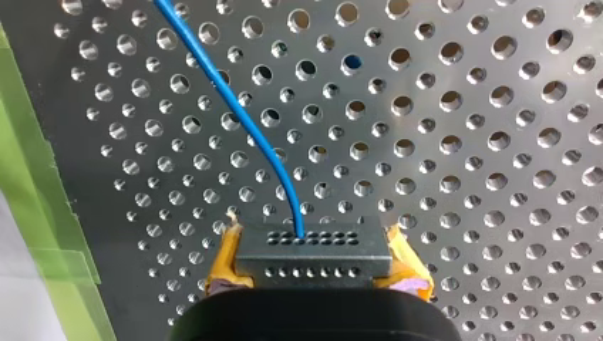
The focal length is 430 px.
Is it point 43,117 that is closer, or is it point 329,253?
point 329,253

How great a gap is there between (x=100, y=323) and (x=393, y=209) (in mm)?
214

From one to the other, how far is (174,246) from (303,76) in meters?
0.13

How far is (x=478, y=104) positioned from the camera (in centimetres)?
18.2

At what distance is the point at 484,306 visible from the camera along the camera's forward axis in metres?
0.23

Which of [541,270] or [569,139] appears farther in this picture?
[541,270]

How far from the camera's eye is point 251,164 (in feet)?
0.70

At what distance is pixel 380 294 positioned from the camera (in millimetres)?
81

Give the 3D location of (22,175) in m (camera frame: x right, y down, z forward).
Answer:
(-0.158, -0.004, 0.242)

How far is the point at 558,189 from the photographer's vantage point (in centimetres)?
19.4

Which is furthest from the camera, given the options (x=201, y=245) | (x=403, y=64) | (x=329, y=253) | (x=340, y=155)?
(x=201, y=245)

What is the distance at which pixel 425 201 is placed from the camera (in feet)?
0.69

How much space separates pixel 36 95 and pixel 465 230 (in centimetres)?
22.5

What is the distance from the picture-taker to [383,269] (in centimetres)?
11.1

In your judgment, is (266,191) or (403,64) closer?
(403,64)

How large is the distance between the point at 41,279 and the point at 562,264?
0.31 m

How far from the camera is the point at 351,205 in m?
0.22

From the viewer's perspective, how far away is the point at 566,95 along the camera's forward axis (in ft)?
0.57

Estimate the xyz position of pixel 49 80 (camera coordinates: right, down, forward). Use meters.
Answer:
(-0.124, -0.050, 0.210)

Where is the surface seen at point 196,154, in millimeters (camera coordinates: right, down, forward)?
(-54, -14, 216)

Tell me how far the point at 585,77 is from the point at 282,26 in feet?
0.41

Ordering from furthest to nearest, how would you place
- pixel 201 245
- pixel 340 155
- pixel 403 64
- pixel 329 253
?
pixel 201 245 > pixel 340 155 > pixel 403 64 > pixel 329 253

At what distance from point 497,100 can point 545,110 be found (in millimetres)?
19
